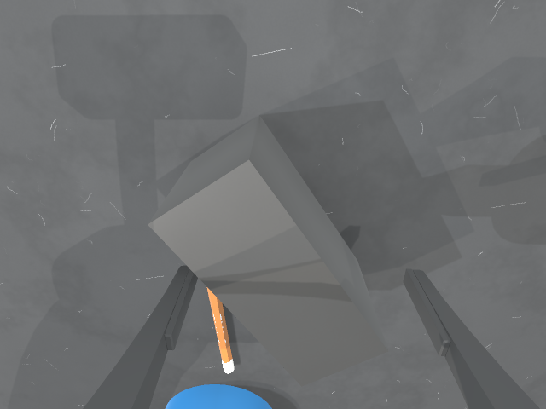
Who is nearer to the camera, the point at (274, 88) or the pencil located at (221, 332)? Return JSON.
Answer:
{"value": "point at (274, 88)"}
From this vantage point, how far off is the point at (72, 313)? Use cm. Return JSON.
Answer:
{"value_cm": 23.2}
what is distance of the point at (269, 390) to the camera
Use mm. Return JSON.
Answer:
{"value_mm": 265}
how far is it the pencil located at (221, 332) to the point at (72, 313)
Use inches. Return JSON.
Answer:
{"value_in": 4.0}
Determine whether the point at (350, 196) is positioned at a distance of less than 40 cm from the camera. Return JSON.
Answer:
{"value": true}
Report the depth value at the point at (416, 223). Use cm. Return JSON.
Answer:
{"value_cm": 19.6}
